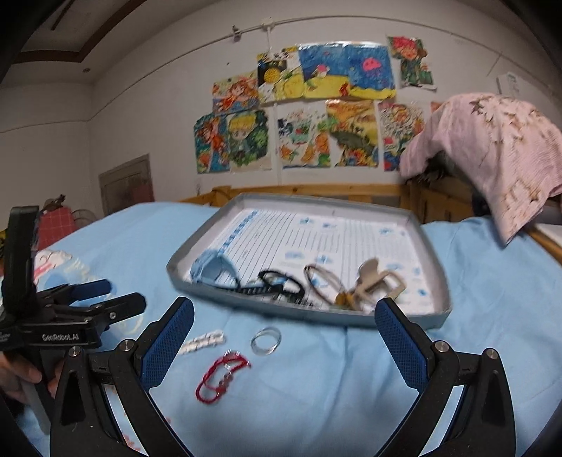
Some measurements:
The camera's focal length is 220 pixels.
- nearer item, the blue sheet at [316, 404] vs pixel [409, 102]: blue sheet at [316, 404]
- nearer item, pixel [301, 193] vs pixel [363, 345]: pixel [363, 345]
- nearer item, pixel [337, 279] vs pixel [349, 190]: pixel [337, 279]
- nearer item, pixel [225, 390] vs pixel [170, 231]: pixel [225, 390]
